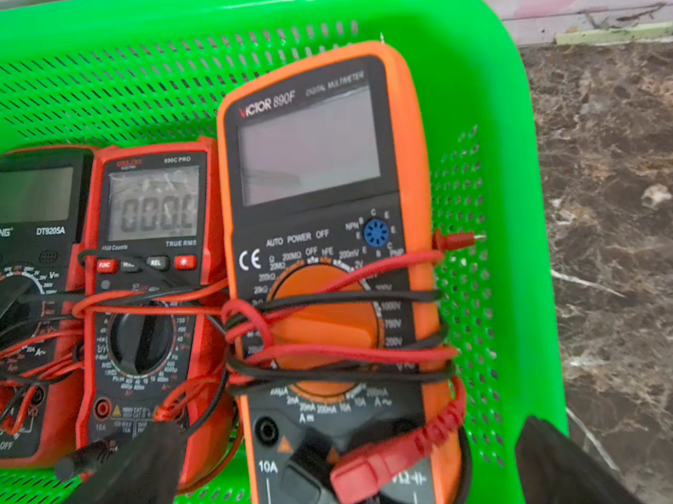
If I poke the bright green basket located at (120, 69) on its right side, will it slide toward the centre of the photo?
No
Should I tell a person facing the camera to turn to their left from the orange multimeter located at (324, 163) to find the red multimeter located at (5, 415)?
No
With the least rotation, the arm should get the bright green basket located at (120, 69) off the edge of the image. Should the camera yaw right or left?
Right
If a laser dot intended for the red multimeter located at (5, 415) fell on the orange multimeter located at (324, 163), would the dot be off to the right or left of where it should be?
Right
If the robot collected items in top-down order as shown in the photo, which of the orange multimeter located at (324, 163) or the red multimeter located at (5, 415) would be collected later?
The red multimeter
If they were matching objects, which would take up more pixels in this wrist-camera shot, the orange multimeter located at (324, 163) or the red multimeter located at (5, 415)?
The orange multimeter
